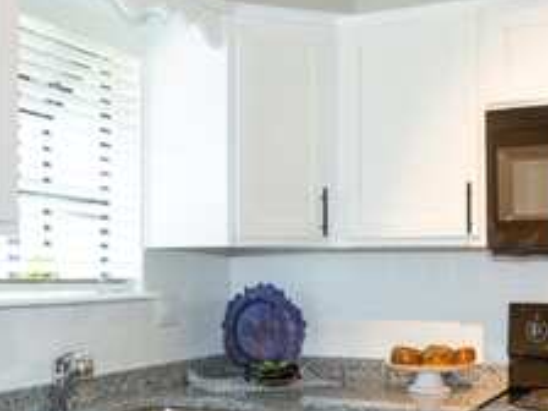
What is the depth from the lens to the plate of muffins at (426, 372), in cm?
279.0
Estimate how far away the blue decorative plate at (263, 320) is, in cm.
303.9
